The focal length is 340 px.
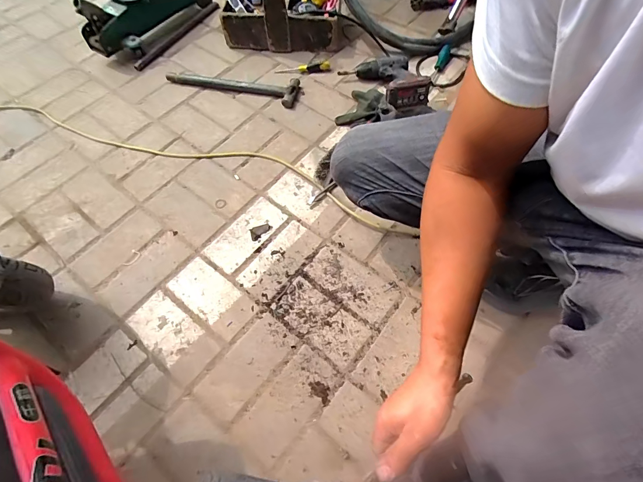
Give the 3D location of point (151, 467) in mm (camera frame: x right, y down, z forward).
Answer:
(-273, 364, 546)

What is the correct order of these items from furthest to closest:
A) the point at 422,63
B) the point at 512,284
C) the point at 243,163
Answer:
the point at 422,63, the point at 243,163, the point at 512,284

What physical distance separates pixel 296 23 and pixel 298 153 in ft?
1.247

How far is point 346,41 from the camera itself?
100.9cm

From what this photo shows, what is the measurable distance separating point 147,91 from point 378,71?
25.92 inches

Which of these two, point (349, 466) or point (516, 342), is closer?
point (349, 466)

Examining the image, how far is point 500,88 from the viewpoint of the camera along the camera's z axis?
0.845 feet

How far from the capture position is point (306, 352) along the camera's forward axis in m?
0.633

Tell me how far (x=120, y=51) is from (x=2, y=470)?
44.58 inches

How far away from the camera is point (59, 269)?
0.726m

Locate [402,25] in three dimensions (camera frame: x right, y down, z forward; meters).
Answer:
(0.250, -0.660, 1.044)

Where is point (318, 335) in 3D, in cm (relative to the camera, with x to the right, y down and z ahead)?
(-0.6, 18.1, 64.8)

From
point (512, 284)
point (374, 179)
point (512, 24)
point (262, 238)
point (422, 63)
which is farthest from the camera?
point (422, 63)

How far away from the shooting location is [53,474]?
29.4cm

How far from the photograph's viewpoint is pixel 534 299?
61.0 centimetres

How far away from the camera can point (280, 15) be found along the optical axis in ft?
3.067

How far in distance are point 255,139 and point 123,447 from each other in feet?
2.316

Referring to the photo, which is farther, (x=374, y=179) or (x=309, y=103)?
(x=309, y=103)

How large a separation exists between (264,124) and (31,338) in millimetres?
683

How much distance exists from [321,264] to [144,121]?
0.644 m

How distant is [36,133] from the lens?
35.98 inches

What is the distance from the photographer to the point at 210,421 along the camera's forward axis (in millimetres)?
578
